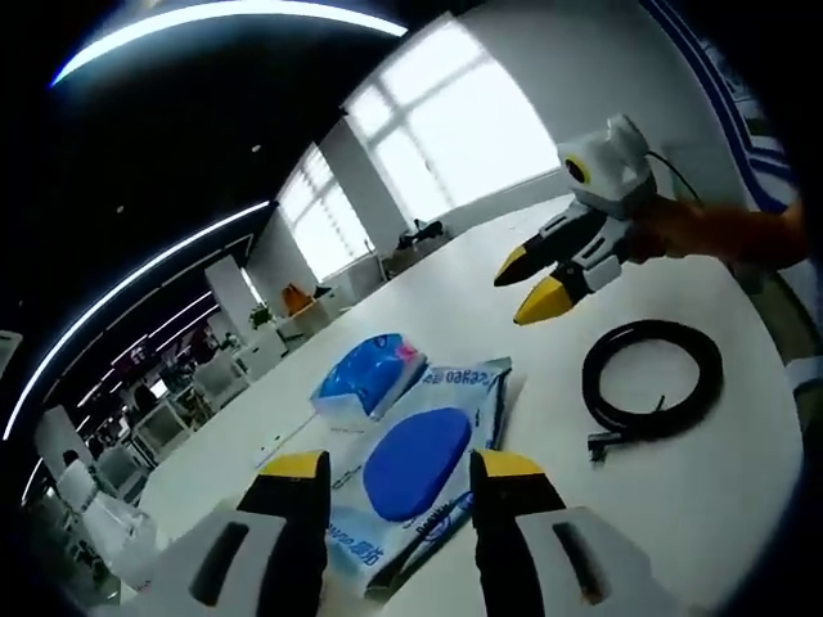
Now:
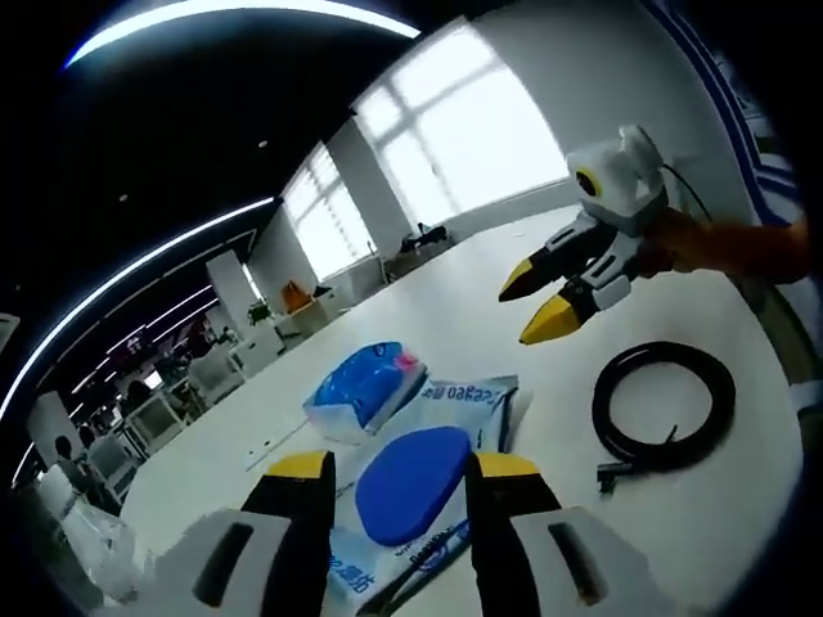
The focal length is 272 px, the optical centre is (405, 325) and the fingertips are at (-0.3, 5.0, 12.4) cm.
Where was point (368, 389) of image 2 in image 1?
[371, 380]
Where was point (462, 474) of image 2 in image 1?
[462, 453]
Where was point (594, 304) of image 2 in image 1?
[586, 284]
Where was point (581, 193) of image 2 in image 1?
[572, 181]
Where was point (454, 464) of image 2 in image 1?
[454, 444]
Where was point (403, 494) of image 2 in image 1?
[407, 472]
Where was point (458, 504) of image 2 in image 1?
[460, 479]
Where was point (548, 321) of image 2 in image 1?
[541, 301]
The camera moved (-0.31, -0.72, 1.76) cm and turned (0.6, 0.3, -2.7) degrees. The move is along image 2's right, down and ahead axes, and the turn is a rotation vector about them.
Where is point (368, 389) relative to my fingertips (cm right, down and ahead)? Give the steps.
In image 1: (371, 380)
Lens distortion: small
Corrected for the turn = (371, 380) rotated by (-0.6, -0.3, 2.7) degrees = (367, 381)
Disparity in y = 381 - 389 = -8 px, too small to triangulate
Estimated depth ≈ 29.5 cm
Right of the camera ≈ -4.1 cm
Down from the camera ≈ 7.1 cm
From the fingertips = (right, down, depth) - fingertips = (-4.1, 7.1, 29.5) - (-0.3, 5.0, 12.4) = (-3.8, 2.1, 17.1) cm
Would the fingertips close on that exact spot? no
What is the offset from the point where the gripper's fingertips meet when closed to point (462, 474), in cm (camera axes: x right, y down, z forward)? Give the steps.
In image 1: (462, 453)
Lens distortion: too large to triangulate
Estimated depth ≈ 17.7 cm
Right of the camera ≈ 4.2 cm
Down from the camera ≈ 11.1 cm
From the fingertips = (right, down, depth) - fingertips = (4.2, 11.1, 17.7) - (-0.3, 5.0, 12.4) = (4.5, 6.1, 5.3) cm
Would the fingertips close on that exact spot? no
